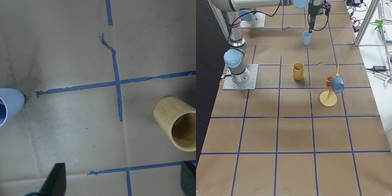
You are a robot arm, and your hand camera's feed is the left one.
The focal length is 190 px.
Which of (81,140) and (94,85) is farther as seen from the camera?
(81,140)

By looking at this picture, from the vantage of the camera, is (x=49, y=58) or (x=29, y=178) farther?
(x=29, y=178)

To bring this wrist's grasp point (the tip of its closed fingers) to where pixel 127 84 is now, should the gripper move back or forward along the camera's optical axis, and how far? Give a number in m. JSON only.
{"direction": "forward", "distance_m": 0.300}

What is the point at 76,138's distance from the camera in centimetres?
50.0

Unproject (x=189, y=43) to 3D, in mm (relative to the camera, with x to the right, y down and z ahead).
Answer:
(214, -127, 427)

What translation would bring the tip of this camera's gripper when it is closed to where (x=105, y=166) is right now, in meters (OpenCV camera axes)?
(0.000, 0.125, 0.353)

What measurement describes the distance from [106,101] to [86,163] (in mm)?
182

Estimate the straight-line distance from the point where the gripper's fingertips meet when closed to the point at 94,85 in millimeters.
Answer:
321

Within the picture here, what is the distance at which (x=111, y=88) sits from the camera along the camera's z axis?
464 millimetres

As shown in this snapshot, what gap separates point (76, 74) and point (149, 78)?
17.8 cm

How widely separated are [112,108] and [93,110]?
0.048 metres

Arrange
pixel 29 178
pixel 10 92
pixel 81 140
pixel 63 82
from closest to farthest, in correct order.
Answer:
pixel 10 92 → pixel 63 82 → pixel 81 140 → pixel 29 178

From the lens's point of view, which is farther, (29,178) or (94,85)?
(29,178)

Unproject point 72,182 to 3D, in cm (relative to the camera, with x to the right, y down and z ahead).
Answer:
(-6.9, 23.6, 53.1)

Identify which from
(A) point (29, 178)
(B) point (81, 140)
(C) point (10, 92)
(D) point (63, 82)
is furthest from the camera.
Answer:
(A) point (29, 178)

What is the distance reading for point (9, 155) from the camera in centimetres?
52.6

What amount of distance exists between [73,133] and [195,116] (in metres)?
0.295

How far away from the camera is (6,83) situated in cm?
48.2

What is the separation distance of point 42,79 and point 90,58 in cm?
12.9

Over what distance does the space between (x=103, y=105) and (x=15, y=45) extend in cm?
25.6

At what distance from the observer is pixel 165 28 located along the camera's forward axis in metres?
0.424

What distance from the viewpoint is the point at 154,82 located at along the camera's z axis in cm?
45.3

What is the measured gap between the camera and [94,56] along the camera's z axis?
1.477 ft

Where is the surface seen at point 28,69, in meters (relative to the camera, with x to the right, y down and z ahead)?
(-0.169, -0.068, 0.470)

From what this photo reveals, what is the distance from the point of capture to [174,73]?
17.49 inches

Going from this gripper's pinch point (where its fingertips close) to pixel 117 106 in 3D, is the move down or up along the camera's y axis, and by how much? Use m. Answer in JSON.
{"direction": "up", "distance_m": 0.038}

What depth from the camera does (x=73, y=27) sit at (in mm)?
439
